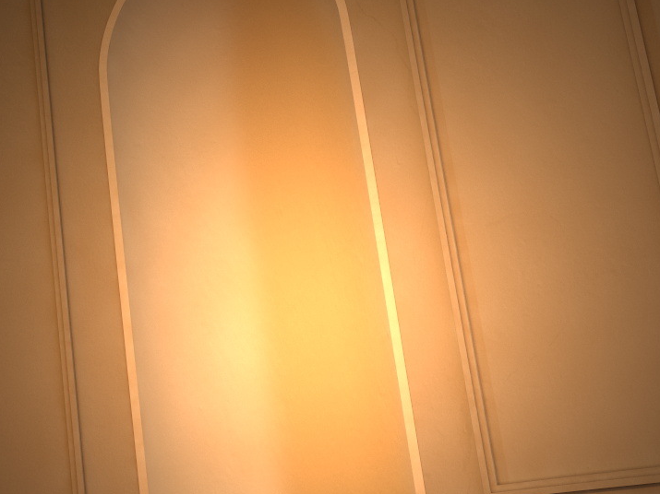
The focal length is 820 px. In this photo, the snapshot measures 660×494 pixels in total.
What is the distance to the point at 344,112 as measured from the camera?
3168 millimetres

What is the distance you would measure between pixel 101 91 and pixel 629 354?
206 cm

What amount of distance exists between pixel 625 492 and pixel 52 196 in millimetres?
2156

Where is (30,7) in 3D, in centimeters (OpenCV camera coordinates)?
(-114, -90, 319)

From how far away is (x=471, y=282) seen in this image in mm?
2577

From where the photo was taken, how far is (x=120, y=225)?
2.95m

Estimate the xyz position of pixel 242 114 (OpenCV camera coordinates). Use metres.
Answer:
(-0.37, -0.55, 3.47)

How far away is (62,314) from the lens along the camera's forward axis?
9.40 ft

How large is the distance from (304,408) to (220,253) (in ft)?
2.32

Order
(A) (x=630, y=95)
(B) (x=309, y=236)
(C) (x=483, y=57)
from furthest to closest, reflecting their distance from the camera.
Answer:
(B) (x=309, y=236) > (C) (x=483, y=57) > (A) (x=630, y=95)

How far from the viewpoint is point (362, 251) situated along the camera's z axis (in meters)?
3.06

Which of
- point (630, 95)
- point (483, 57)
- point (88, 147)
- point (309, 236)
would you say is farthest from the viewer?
point (309, 236)

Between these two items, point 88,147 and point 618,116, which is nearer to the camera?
point 618,116

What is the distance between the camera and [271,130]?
11.3ft

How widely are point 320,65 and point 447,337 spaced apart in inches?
51.8

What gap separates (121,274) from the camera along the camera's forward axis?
2.91 meters

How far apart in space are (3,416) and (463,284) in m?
1.64

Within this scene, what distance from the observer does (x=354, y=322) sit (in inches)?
121

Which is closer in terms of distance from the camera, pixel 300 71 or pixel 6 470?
pixel 6 470

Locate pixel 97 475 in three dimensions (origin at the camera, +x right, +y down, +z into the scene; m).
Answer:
(-0.80, 0.78, 2.74)

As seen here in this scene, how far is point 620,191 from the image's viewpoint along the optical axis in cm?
240

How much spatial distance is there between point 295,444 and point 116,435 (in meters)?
0.71

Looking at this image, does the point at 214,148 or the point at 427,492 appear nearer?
the point at 427,492
